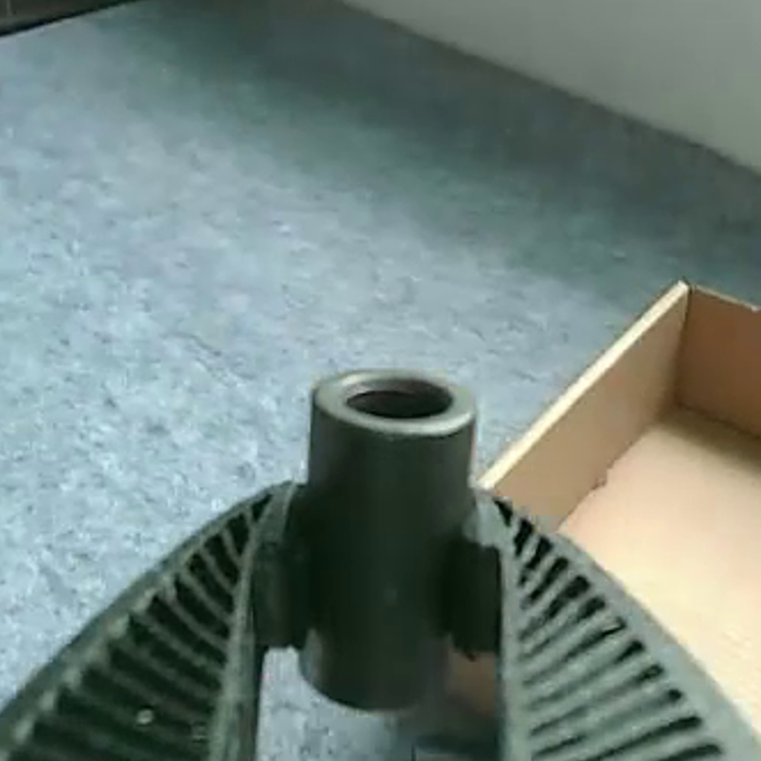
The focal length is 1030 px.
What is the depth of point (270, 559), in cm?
11.0
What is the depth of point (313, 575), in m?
0.117
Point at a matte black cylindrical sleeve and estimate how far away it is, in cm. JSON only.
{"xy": [382, 506], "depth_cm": 11.1}
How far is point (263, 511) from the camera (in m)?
0.119
